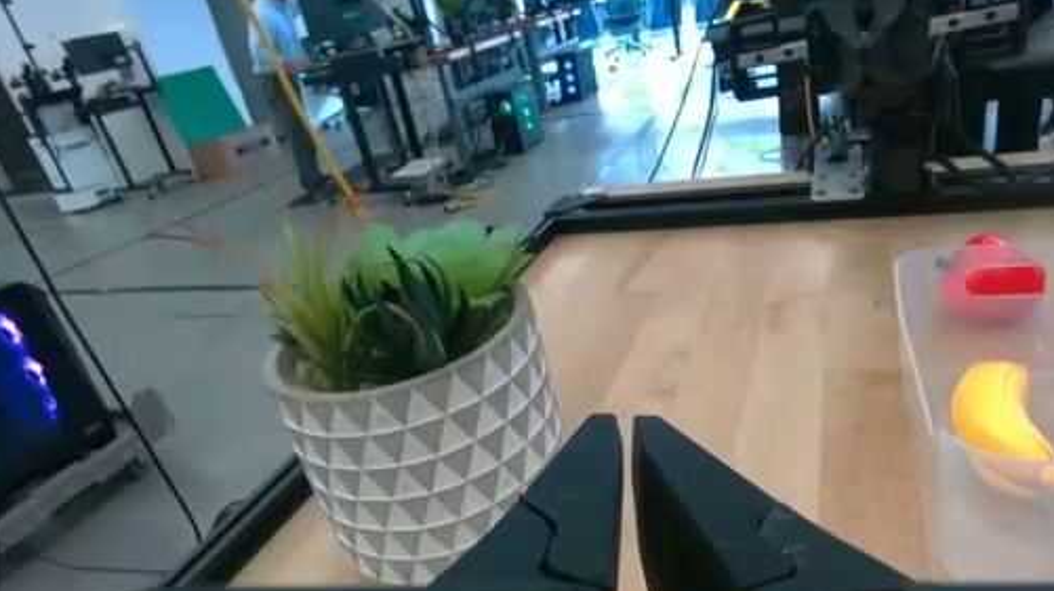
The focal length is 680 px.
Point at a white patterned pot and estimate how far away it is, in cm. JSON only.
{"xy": [423, 451], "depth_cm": 29.7}
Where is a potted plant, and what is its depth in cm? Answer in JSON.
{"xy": [404, 369], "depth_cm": 29.7}
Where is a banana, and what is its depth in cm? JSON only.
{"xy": [989, 413], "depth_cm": 33.9}
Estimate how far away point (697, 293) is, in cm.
60.1
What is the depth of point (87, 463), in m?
1.928
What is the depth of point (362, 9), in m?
3.978
